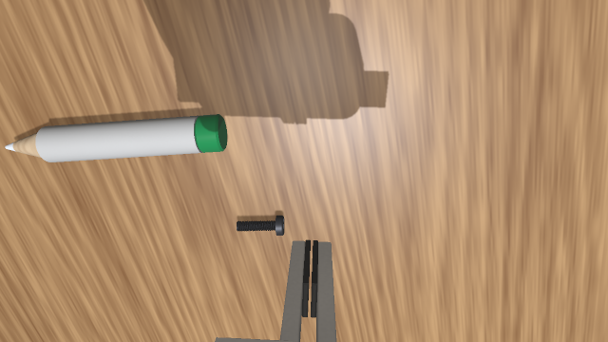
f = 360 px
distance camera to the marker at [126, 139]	175 mm
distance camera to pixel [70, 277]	230 mm
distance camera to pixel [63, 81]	184 mm
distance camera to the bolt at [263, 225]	202 mm
